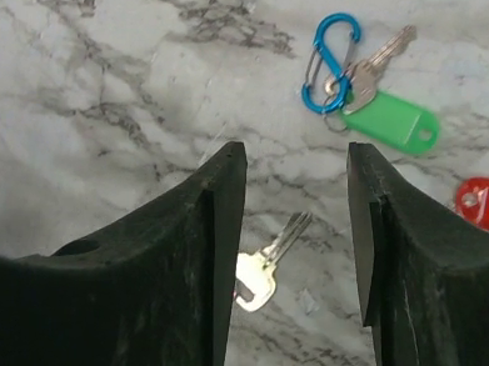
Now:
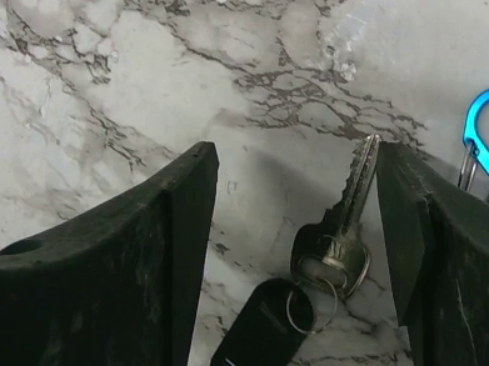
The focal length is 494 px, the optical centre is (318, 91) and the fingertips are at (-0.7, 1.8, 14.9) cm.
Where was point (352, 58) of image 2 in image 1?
[254, 0]
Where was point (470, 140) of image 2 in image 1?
[318, 45]
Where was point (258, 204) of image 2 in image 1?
[188, 90]
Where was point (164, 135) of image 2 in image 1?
[129, 48]
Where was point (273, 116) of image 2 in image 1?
[202, 35]
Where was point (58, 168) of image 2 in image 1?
[48, 73]
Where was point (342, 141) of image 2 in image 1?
[244, 49]
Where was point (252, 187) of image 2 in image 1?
[184, 80]
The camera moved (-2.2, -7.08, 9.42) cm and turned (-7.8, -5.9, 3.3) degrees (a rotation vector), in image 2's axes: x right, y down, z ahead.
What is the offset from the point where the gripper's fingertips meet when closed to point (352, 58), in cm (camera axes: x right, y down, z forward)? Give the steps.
Match in image 1: (254, 0)
Lens distortion: small
With the camera's turn undone = (254, 0) rotated by (7.8, 5.9, -3.3) degrees = (297, -68)
Disparity in y = -68 − 58 = -126 px
Pixels from centre = -68 − 91 = -159 px
Depth = (focal length × move down − pixels from centre × move ahead) ÷ disparity = (494 × (-7.08) − (-159) × 9.42) ÷ (-126) = (-3497.52 − (-1497.78)) ÷ (-126) = -1999.74 ÷ (-126) = 15.9 cm
Right of the camera = (x − centre x) × depth ÷ focal length = (352 − 318) × 15.9 ÷ 494 = 1.1 cm
Down from the camera = (y − centre y) × depth ÷ focal length = (58 − 91) × 15.9 ÷ 494 = -1.1 cm
From the fingertips = (right, down, depth) − fingertips = (1.1, -1.1, 15.9) − (-0.7, 1.8, 14.9) = (1.8, -2.9, 1.0) cm
Would the fingertips close on that exact spot? no
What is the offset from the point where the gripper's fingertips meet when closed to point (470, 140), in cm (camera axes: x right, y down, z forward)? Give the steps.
Match in image 1: (318, 45)
Lens distortion: small
With the camera's turn undone = (318, 45) rotated by (7.8, 5.9, -3.3) degrees = (365, -26)
Disparity in y = -26 − 140 = -166 px
Pixels from centre = -26 − 91 = -117 px
Depth = (focal length × move down − pixels from centre × move ahead) ÷ disparity = (494 × (-7.08) − (-117) × 9.42) ÷ (-166) = (-3497.52 − (-1102.14)) ÷ (-166) = -2395.38 ÷ (-166) = 14.4 cm
Right of the camera = (x − centre x) × depth ÷ focal length = (470 − 318) × 14.4 ÷ 494 = 4.4 cm
Down from the camera = (y − centre y) × depth ÷ focal length = (140 − 91) × 14.4 ÷ 494 = 1.4 cm
From the fingertips = (right, down, depth) − fingertips = (4.4, 1.4, 14.4) − (-0.7, 1.8, 14.9) = (5.1, -0.4, -0.5) cm
Would the fingertips close on that exact spot? no
